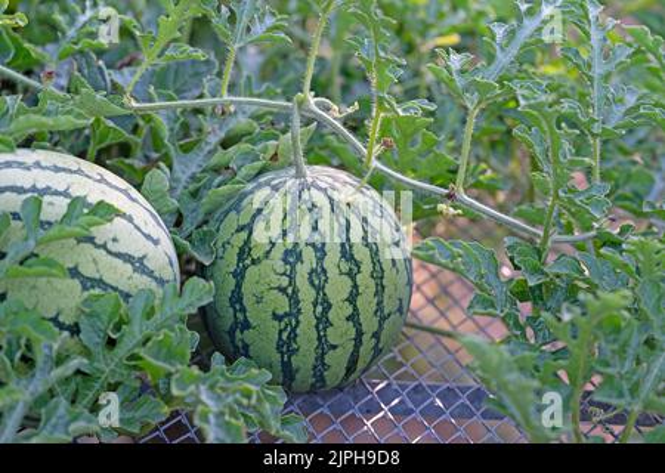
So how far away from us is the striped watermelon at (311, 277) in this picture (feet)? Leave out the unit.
4.8
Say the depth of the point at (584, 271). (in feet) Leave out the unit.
4.8
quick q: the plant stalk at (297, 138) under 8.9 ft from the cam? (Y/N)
Y
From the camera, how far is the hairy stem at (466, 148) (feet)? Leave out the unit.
4.9
